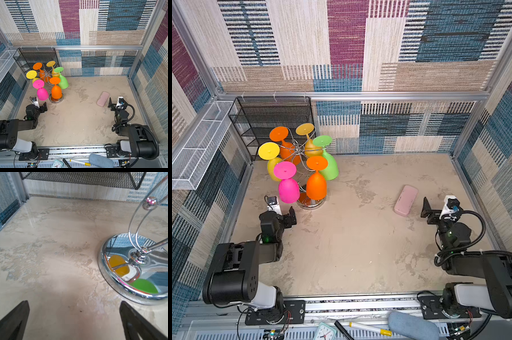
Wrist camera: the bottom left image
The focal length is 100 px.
State whether the rack at 140,269 appears left or right of the gripper. Answer in a sentence.
Relative to the gripper, the rack at 140,269 is on the right.
